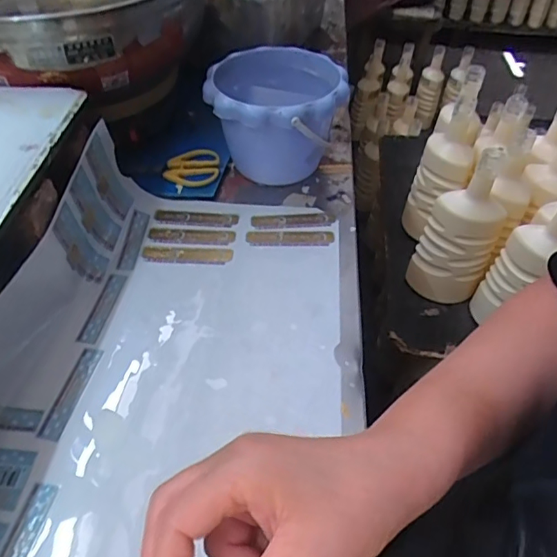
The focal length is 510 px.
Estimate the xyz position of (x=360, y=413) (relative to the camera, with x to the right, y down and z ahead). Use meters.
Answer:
(0.065, 0.108, 0.407)

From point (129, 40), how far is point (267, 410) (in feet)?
1.213

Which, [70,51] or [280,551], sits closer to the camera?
[280,551]

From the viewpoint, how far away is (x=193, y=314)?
1.527 ft

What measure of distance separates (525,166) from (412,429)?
70.9 cm

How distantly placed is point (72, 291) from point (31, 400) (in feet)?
0.345

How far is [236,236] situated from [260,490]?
1.162 feet

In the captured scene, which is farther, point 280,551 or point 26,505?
point 26,505

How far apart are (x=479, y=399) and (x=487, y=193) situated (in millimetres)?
524

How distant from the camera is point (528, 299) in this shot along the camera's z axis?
349 mm

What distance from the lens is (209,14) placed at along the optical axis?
68.9 cm

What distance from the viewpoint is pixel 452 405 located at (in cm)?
26.9

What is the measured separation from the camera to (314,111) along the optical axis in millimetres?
509

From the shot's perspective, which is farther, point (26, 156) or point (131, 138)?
point (131, 138)

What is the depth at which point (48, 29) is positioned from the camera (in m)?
0.451

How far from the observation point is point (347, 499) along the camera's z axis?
0.220 m

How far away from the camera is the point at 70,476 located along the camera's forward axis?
1.211ft

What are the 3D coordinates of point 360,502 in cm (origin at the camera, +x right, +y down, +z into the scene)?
(3.6, 9.7, 22.0)

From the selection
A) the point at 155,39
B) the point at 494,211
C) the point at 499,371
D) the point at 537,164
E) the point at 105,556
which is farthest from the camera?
the point at 537,164

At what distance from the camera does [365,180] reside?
147.3 centimetres

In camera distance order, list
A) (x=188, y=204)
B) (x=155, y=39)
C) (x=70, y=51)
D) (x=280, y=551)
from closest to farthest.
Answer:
1. (x=280, y=551)
2. (x=70, y=51)
3. (x=155, y=39)
4. (x=188, y=204)

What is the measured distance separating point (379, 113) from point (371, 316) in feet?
2.294

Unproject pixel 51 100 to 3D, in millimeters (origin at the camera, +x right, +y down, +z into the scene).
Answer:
(-210, -164, 471)
